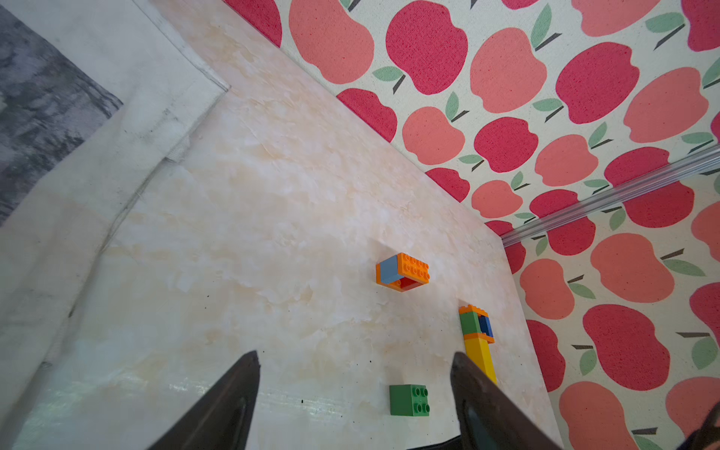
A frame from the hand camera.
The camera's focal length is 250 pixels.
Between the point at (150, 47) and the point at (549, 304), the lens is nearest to the point at (150, 47).
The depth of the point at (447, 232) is 66.6 centimeters.
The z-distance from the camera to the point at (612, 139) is 65.7 centimeters.
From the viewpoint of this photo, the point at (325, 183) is 43.6 centimeters away.
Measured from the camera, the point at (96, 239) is 21.2 centimeters away.
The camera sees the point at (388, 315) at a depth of 40.4 centimeters.
